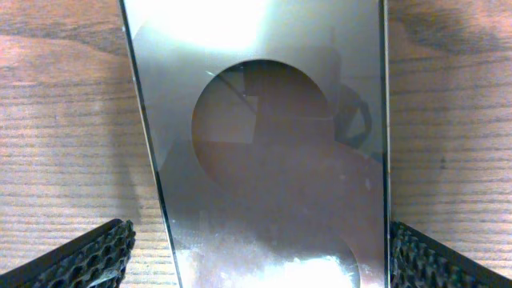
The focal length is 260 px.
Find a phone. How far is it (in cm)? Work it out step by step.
Pixel: (260, 71)
Edge pixels: (147, 143), (387, 143)
Size in the image = 387 − 147 = 240 px
Actual size ≈ 8.4 cm
Distance from the camera = focal length × actual size / size in the image = 260 × 8.4 / 240 = 9.1 cm
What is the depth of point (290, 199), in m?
0.093
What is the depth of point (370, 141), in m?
0.087
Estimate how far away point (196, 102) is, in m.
0.088
